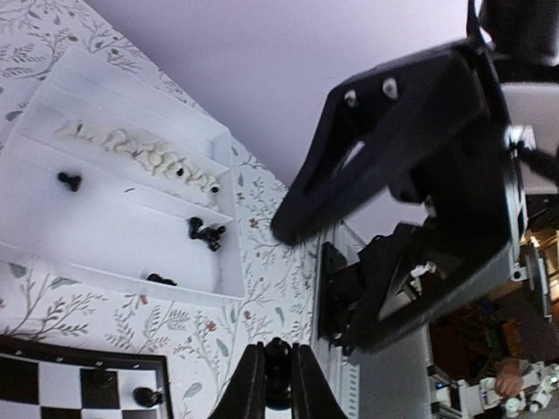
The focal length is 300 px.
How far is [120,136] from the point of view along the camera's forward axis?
304 mm

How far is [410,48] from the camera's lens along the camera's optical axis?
41.9cm

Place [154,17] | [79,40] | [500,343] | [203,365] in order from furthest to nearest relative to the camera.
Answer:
[500,343] → [154,17] → [79,40] → [203,365]

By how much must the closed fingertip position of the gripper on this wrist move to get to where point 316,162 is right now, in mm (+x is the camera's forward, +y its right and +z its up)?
(7, 13, 66)

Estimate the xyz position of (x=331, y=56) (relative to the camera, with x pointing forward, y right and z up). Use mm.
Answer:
(454, 91, 251)

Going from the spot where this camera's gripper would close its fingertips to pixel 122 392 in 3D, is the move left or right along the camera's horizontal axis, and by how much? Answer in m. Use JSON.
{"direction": "left", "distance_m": 0.118}

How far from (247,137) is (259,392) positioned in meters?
0.535

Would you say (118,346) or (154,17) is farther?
(154,17)

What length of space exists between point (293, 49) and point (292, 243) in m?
0.463

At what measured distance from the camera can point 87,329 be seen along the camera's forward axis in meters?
0.196

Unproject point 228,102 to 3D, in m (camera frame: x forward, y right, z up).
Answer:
(0.522, -0.090, 0.190)

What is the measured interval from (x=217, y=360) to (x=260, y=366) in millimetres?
236

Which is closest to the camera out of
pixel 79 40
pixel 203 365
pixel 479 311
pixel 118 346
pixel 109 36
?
pixel 118 346

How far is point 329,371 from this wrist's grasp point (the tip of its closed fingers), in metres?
0.356

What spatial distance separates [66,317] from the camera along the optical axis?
18.7 centimetres

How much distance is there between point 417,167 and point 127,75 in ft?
1.169

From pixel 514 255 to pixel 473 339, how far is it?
3.297 m

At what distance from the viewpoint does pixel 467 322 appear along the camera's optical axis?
2584mm

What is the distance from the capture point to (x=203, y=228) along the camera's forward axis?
0.347m

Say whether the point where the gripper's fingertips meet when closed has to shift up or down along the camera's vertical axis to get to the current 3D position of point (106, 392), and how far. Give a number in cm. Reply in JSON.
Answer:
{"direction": "down", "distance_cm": 8.7}

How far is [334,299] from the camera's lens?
18.41 inches

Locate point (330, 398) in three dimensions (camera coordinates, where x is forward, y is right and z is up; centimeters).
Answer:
(6.0, 1.3, -4.6)

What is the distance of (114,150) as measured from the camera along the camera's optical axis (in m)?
0.301

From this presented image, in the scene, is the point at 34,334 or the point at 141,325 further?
the point at 141,325

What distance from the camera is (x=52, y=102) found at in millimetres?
246

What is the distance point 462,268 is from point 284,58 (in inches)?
18.06

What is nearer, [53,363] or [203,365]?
[53,363]
